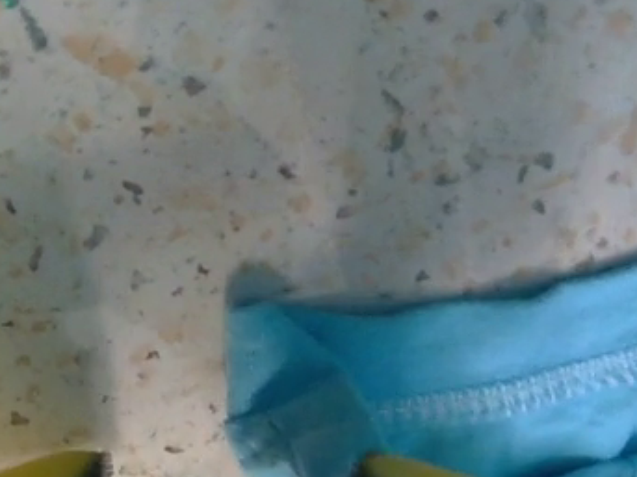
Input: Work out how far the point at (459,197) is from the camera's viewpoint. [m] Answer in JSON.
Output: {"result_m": 0.10}
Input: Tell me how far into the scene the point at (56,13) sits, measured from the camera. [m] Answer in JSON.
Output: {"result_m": 0.07}
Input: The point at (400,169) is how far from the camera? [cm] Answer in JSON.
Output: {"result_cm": 10}
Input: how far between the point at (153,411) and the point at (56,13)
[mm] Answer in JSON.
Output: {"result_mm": 55}
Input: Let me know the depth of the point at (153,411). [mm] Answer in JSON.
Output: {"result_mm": 98}
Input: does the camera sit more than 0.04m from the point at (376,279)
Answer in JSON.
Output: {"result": true}
